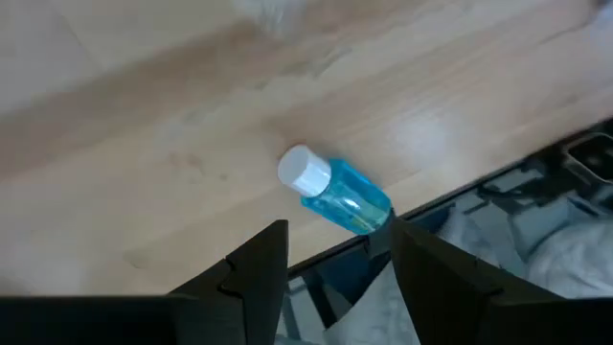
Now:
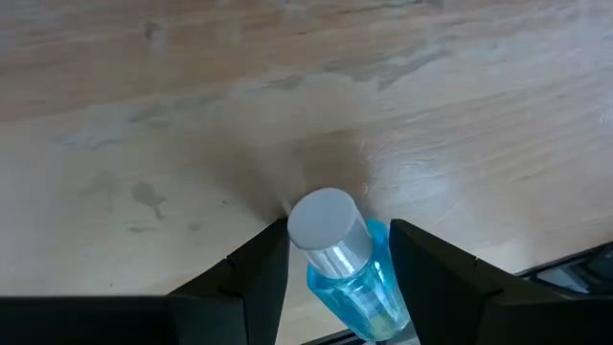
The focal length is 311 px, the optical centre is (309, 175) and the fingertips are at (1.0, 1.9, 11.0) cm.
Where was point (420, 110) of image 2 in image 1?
[344, 85]
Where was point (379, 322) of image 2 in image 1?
[359, 220]
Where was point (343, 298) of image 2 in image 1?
[327, 205]
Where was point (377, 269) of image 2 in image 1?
[342, 185]
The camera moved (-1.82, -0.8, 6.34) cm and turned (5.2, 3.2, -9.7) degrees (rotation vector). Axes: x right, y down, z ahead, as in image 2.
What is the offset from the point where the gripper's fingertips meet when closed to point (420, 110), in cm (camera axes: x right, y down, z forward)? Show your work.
Match in image 1: (344, 85)
Lens distortion: small
Corrected for the turn = (344, 85) rotated by (-5.2, -3.2, 9.7) degrees = (338, 121)
Parallax in x = 338 - 420 = -82 px
Pixels from centre = 338 - 309 = 29 px
Depth = (focal length × move right - pixels from centre × move ahead) / parallax = (311 × (-1.82) - 29 × 6.34) / (-82) = (-566.02 - 183.86) / (-82) = -749.88 / (-82) = 9.1 cm
Right of the camera = (x - centre x) × depth / focal length = (420 - 309) × 9.1 / 311 = 3.2 cm
Down from the camera = (y - centre y) × depth / focal length = (110 - 175) × 9.1 / 311 = -1.9 cm
From the fingertips = (right, down, depth) - fingertips = (3.2, -1.9, 9.1) - (1.0, 1.9, 11.0) = (2.2, -3.8, -1.9) cm
Would closing now pinch that exact spot? no
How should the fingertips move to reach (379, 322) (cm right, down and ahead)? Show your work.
Match in image 1: (359, 220)
Lens distortion: small
Corrected for the turn = (359, 220) rotated by (-5.2, -3.2, 9.7) degrees = (331, 255)
Parallax in y = 255 - 322 = -67 px
Pixels from centre = 255 - 175 = 80 px
Depth = (focal length × move down - pixels from centre × move ahead) / parallax = (311 × (-0.8) - 80 × 6.34) / (-67) = (-248.8 - 507.2) / (-67) = -756 / (-67) = 11.3 cm
Right of the camera = (x - centre x) × depth / focal length = (379 - 309) × 11.3 / 311 = 2.5 cm
Down from the camera = (y - centre y) × depth / focal length = (322 - 175) × 11.3 / 311 = 5.3 cm
From the fingertips = (right, down, depth) - fingertips = (2.5, 5.3, 11.3) - (1.0, 1.9, 11.0) = (1.5, 3.4, 0.3) cm
Would closing now pinch that exact spot? no
